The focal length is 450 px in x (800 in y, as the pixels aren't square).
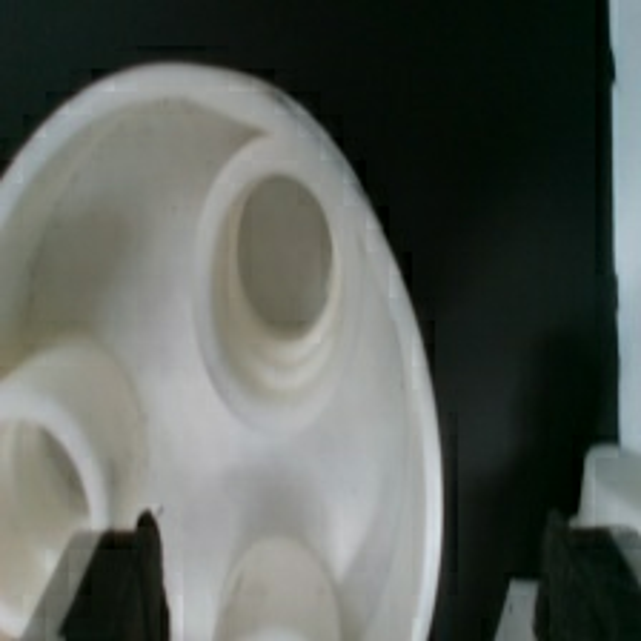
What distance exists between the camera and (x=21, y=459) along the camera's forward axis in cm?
11.4

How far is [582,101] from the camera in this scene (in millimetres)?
113

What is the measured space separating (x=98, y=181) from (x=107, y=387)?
0.093ft

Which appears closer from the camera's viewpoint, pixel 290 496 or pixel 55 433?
pixel 55 433

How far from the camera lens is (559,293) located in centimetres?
12.0

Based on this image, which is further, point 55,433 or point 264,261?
point 264,261

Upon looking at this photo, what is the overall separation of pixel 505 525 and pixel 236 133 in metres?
0.10

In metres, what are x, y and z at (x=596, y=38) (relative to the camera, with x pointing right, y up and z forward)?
(0.066, 0.038, 0.111)

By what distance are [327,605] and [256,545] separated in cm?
2.2

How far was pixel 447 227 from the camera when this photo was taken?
4.59 inches

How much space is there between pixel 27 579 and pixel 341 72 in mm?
102

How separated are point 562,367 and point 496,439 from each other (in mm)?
20

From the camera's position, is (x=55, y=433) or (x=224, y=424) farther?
(x=224, y=424)

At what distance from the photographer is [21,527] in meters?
0.11

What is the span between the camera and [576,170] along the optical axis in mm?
115

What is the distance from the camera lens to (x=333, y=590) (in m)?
0.13

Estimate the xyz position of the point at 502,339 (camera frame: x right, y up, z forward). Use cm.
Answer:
(4.8, -0.4, 12.2)

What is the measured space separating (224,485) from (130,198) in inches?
1.91

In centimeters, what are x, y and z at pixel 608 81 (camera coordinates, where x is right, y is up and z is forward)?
(7.0, 3.3, 11.2)

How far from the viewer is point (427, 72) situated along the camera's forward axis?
0.11 metres

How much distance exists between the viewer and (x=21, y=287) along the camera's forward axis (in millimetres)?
107
